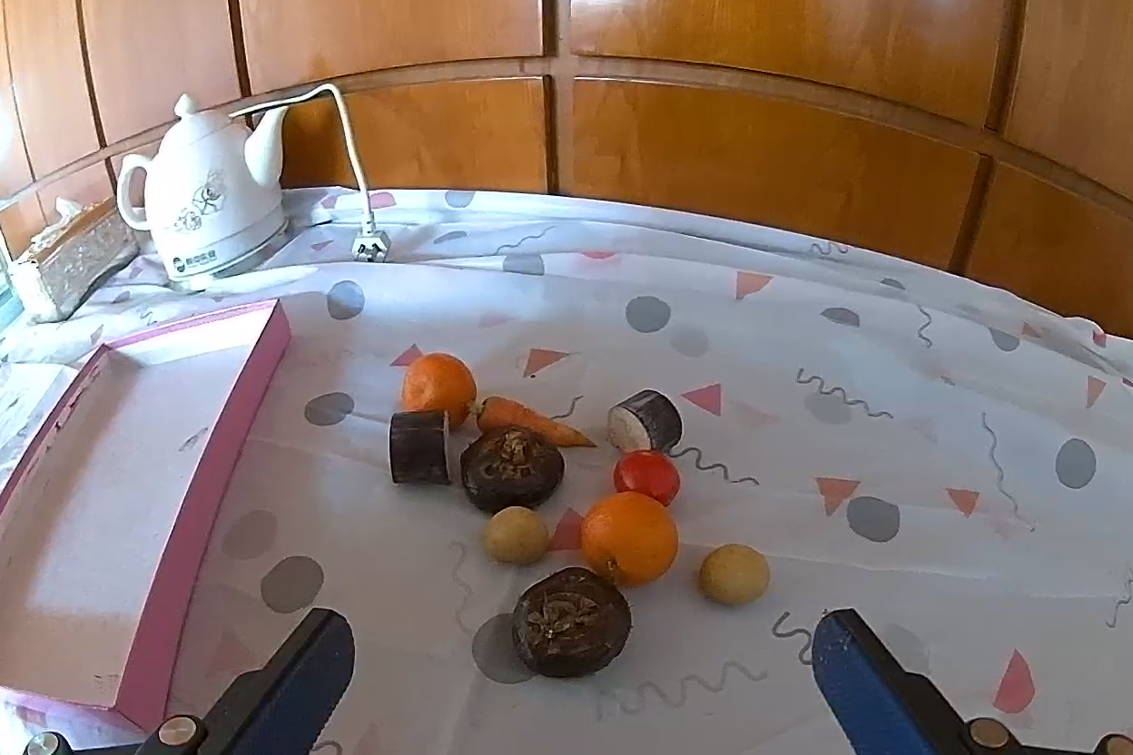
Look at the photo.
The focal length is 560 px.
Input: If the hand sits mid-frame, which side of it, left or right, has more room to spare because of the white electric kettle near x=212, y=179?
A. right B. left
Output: A. right
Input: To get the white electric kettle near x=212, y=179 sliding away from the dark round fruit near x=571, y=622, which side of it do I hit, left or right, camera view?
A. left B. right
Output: B. right
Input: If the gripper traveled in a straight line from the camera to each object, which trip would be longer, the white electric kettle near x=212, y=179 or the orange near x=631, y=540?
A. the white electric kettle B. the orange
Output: A. the white electric kettle
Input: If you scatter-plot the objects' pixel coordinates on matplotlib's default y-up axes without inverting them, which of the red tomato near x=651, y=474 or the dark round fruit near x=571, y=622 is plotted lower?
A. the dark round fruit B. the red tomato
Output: B. the red tomato
